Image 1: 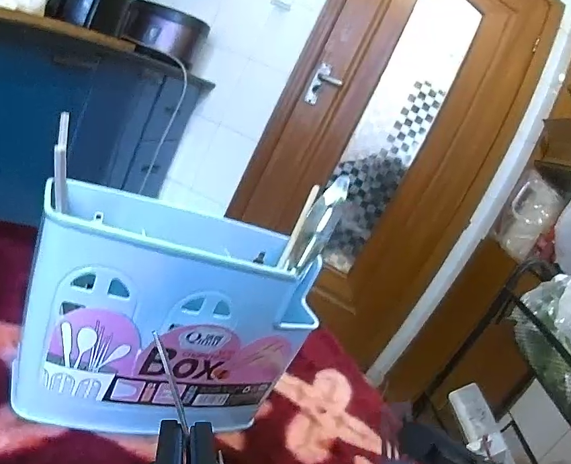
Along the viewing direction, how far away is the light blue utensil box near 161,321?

215 mm

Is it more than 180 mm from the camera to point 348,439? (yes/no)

yes

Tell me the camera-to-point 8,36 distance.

525 mm

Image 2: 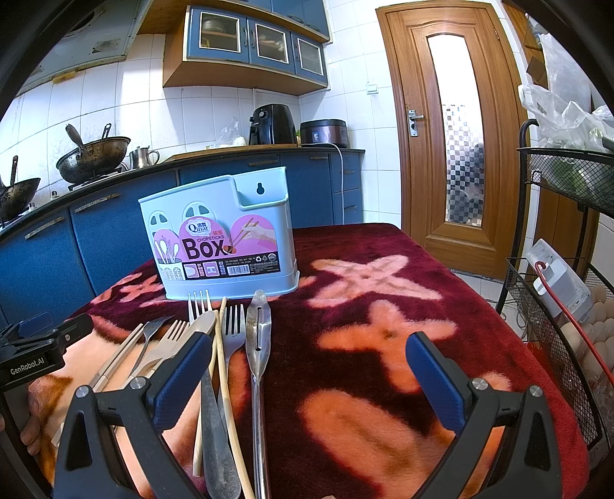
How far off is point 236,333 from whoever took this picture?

193 mm

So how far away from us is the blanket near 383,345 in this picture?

163 mm

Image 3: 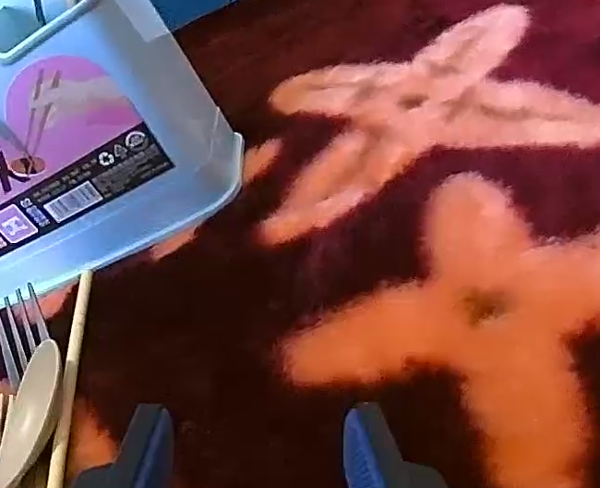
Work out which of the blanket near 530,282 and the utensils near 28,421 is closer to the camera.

the blanket

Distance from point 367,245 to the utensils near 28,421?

126 mm

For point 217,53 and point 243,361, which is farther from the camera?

point 217,53

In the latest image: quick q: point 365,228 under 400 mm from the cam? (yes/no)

yes

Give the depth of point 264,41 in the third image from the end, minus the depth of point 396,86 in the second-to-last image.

435 mm

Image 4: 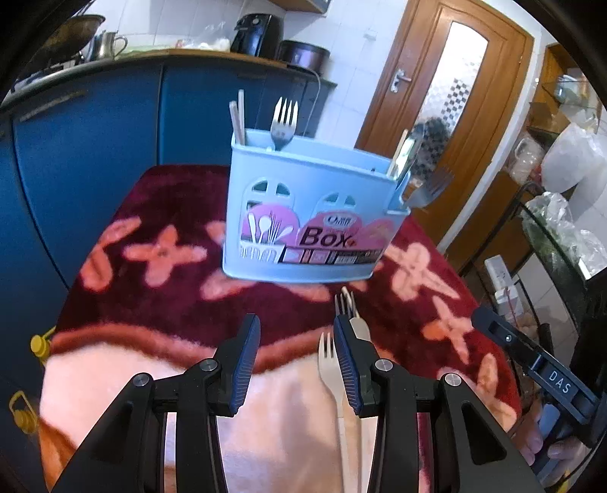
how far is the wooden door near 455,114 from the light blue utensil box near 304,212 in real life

1542 mm

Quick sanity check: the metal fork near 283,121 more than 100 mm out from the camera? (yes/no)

yes

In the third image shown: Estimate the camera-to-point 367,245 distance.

176 mm

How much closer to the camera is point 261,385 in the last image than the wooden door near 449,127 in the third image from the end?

879 mm

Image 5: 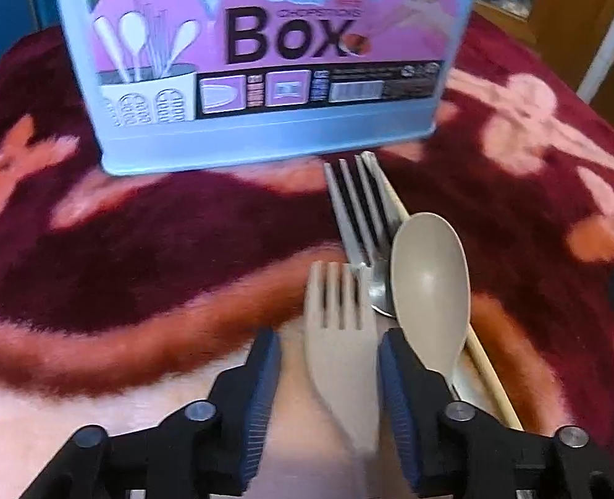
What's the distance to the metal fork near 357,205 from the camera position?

150 mm

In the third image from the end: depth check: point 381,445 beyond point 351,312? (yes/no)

no

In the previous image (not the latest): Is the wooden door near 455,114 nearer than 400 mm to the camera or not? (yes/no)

no

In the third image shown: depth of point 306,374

150 mm

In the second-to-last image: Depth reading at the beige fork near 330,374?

184 mm

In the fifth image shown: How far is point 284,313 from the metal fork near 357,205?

51 mm

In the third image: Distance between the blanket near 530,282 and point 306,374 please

64 mm

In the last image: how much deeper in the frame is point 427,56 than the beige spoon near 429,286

33 mm

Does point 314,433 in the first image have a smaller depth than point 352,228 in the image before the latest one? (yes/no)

no

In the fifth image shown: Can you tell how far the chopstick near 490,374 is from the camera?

118 mm

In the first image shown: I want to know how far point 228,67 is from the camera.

1575 mm

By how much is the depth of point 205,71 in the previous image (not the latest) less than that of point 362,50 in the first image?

1048 mm

